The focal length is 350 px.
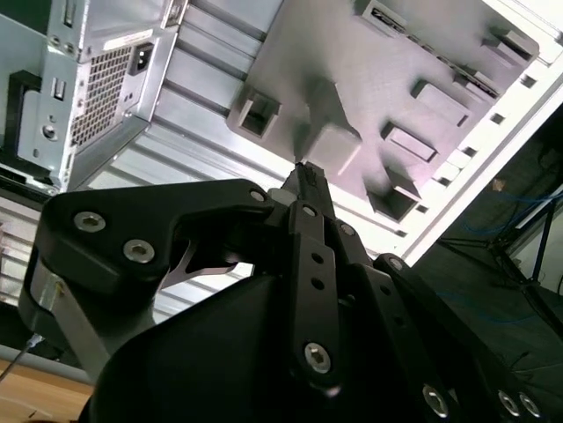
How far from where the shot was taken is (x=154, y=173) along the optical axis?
0.39 metres

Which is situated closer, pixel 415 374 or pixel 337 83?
pixel 415 374

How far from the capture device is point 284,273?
0.09 metres

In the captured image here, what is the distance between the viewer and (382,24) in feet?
0.92

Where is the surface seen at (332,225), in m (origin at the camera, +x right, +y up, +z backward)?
(0.020, -0.006, -0.134)

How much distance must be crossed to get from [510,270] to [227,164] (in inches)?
46.35

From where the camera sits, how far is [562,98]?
329 millimetres

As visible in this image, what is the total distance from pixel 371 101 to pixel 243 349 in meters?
0.31

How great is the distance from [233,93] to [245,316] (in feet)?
0.98

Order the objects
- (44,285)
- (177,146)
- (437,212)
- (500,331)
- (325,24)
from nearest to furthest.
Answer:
(44,285) → (325,24) → (177,146) → (437,212) → (500,331)

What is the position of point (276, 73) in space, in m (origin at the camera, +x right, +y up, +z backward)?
(-0.003, 0.125, -0.323)

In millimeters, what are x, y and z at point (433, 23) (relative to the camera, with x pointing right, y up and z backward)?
(131, 158, -295)

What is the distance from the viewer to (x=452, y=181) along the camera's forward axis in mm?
381

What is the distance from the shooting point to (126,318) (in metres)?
0.07

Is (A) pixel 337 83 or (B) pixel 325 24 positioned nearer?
(B) pixel 325 24

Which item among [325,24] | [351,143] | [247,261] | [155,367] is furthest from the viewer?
[325,24]

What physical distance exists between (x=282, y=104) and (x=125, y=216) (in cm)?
27.8

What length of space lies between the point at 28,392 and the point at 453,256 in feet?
4.80

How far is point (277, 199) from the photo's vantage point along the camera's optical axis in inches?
5.36

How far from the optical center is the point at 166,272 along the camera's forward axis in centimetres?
7.7

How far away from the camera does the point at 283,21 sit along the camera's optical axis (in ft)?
0.99

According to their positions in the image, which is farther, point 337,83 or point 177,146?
point 177,146

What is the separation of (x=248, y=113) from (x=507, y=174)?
4.055ft
